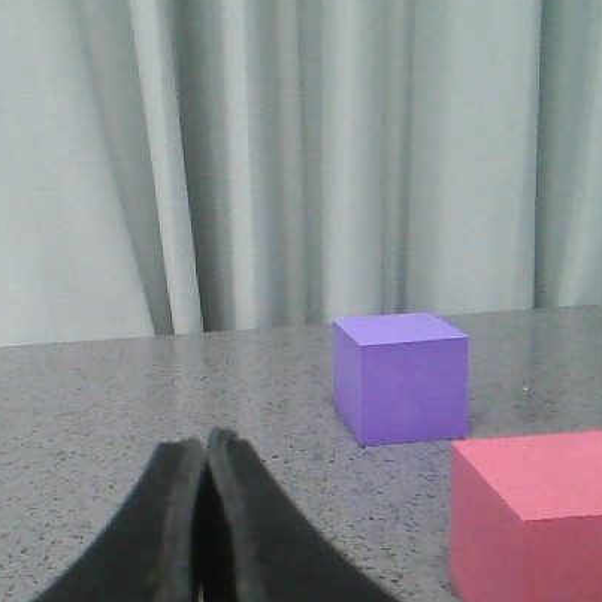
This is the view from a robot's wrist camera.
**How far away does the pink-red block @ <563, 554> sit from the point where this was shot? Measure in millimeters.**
224 millimeters

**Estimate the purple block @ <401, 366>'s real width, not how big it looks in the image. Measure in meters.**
0.078 meters

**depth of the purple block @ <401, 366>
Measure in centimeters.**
40.3 centimeters

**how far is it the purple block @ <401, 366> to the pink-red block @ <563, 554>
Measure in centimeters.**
18.5 centimeters

